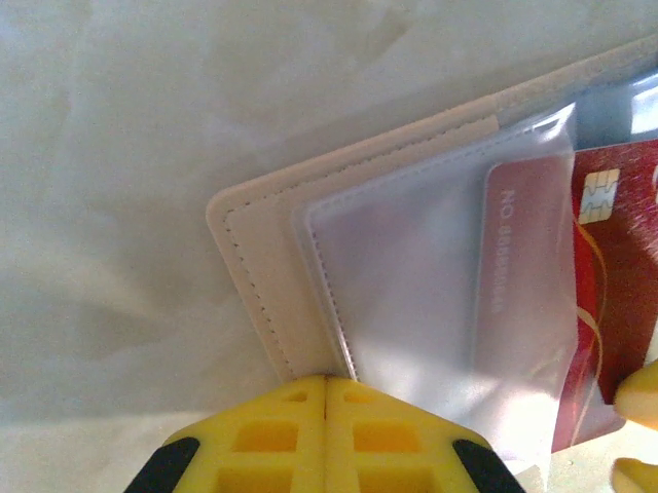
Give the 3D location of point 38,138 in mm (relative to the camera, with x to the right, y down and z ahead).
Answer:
(-46, -18, 65)

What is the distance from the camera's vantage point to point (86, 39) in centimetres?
6.2

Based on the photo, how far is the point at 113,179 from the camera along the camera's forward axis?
0.070 metres

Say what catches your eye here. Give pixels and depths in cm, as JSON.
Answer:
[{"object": "tan card holder", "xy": [257, 256], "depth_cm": 8.0}]

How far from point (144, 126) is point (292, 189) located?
28 mm

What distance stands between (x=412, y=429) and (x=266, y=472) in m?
0.026

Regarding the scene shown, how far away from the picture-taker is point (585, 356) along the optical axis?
0.335ft

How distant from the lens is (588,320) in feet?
0.320

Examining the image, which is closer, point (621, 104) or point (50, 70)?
point (50, 70)

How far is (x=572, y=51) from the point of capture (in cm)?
8.4

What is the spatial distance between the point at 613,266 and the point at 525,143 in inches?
1.52

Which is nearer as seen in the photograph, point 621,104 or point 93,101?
point 93,101

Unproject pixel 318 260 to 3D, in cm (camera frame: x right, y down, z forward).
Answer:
(-0.1, 0.2, 8.0)

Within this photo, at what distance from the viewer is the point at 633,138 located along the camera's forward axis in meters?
0.088

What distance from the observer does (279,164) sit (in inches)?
3.01

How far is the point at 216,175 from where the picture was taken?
74 mm
